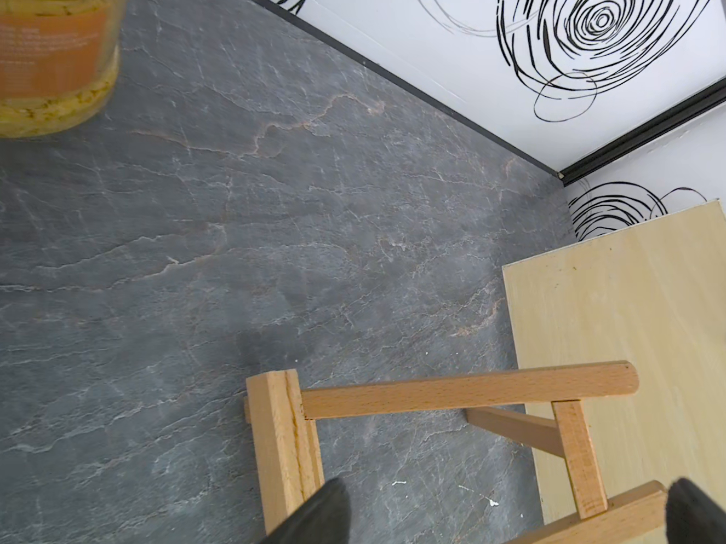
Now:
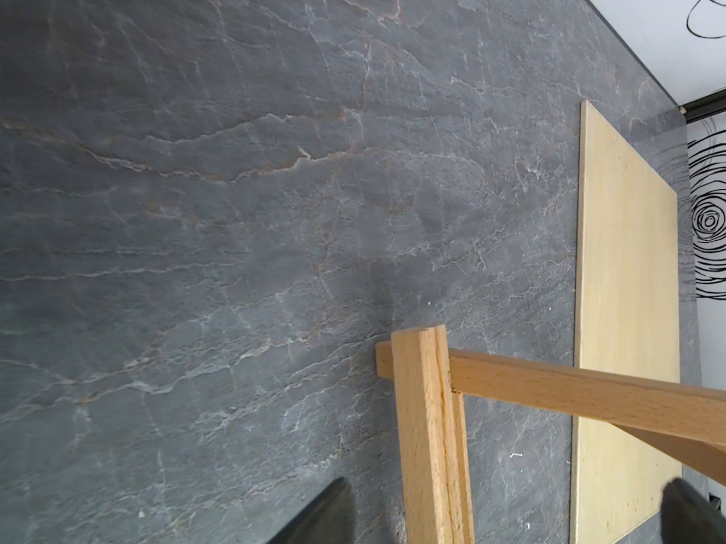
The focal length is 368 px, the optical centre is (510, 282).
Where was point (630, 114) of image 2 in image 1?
[499, 187]
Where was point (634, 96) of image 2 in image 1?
[502, 173]
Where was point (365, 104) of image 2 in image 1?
[228, 217]
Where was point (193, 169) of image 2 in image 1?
[75, 284]
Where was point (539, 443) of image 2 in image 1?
[425, 470]
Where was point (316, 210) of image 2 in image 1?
[184, 300]
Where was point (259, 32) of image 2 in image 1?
[132, 182]
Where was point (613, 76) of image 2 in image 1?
[477, 161]
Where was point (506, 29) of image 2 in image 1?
[361, 144]
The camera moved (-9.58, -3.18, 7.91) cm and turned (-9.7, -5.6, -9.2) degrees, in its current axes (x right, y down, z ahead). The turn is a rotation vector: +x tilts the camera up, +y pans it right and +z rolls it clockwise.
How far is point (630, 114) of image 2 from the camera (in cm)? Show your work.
Same point in image 1: (499, 187)
Lens distortion: small, but non-square pixels can throw off triangulation
Depth ~ 52.0 cm
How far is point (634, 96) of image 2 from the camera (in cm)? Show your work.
Same point in image 1: (502, 173)
Lens distortion: small, but non-square pixels can throw off triangulation
Depth ~ 53.7 cm
